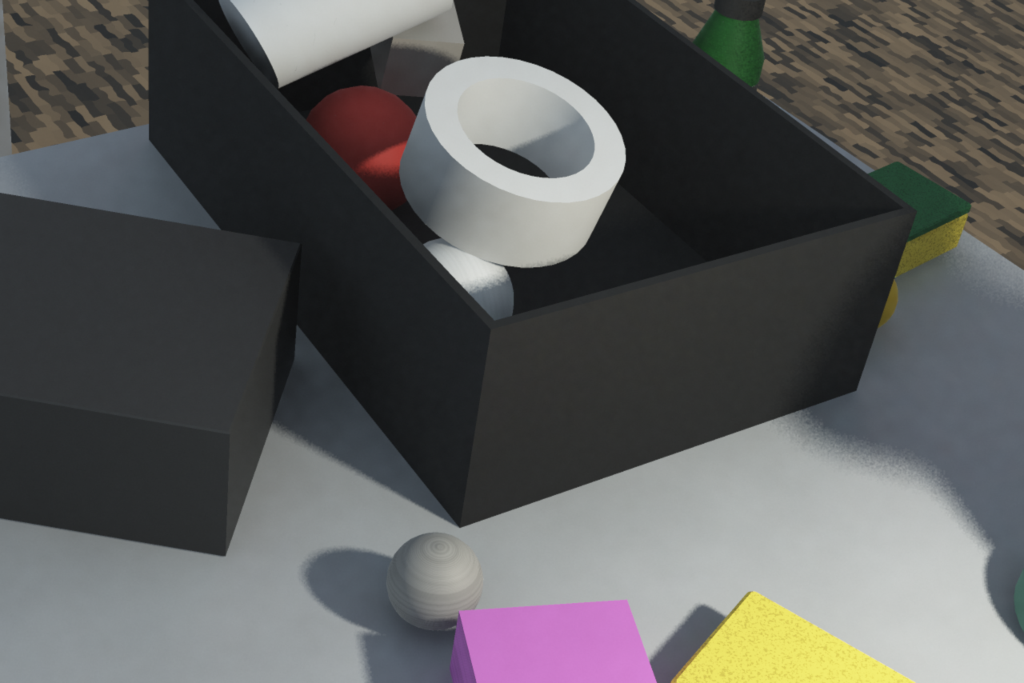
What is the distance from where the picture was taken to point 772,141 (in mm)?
901

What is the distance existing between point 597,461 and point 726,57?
0.305m

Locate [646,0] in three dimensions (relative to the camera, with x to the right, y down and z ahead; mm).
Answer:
(263, -665, 3137)

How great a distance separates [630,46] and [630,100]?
0.111ft

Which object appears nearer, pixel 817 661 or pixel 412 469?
pixel 817 661

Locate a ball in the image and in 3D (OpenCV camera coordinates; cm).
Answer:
(434,581), at (-3.3, 10.3, 69.0)

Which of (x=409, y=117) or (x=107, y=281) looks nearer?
(x=107, y=281)

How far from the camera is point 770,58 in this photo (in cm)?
300.6

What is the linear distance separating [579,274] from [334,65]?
9.13 inches

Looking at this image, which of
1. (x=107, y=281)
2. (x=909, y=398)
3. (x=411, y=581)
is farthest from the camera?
(x=909, y=398)

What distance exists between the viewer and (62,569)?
0.716 meters

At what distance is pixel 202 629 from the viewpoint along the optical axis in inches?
27.53

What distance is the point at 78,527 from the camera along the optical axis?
0.733 meters

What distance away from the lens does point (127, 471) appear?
2.326ft

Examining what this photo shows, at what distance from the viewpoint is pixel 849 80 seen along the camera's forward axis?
2.978 metres

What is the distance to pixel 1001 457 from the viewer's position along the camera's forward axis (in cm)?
86.9

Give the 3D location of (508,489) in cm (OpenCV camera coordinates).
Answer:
(-0.2, 7.1, 77.3)

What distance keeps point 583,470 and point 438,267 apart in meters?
0.138
